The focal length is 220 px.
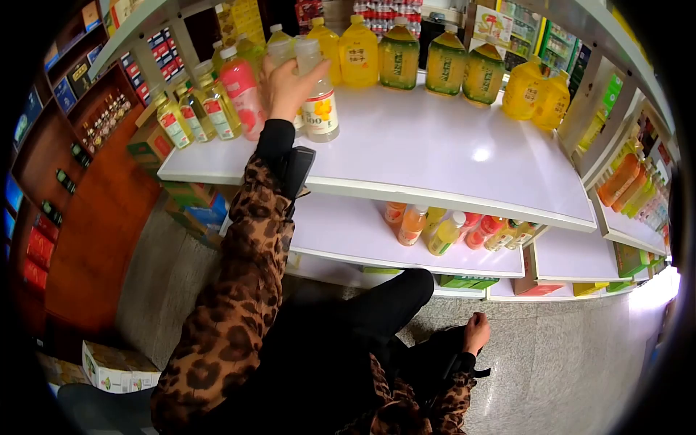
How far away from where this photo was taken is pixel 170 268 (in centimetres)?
112.9

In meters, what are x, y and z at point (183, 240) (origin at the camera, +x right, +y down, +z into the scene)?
(-1.132, 0.162, 1.212)

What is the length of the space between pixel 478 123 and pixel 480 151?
0.333 feet

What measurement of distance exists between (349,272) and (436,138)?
746mm

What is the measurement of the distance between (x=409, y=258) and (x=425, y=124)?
40.7cm

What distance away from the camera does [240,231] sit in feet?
0.90

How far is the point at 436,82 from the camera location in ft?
1.55

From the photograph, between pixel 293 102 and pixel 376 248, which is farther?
pixel 376 248

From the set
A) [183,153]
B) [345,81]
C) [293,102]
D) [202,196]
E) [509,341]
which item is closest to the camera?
[293,102]

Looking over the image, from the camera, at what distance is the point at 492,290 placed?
0.94m

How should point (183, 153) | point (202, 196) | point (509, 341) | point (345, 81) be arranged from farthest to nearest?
point (509, 341), point (202, 196), point (345, 81), point (183, 153)

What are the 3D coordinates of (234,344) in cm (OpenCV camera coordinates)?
(-10.3, 11.5, 15.6)

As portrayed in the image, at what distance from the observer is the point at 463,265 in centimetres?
69.5

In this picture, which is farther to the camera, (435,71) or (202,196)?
(202,196)

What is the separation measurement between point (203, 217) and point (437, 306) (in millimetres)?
1225

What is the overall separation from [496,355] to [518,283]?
41.2 cm

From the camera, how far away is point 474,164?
38.5 centimetres

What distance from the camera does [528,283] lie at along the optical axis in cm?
82.4

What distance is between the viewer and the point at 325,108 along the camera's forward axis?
350 millimetres

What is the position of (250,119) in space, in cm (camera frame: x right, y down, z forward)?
(-19.9, -19.7, 39.2)

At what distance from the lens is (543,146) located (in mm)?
407

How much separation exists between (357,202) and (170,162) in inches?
23.81

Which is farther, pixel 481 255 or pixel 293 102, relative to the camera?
pixel 481 255
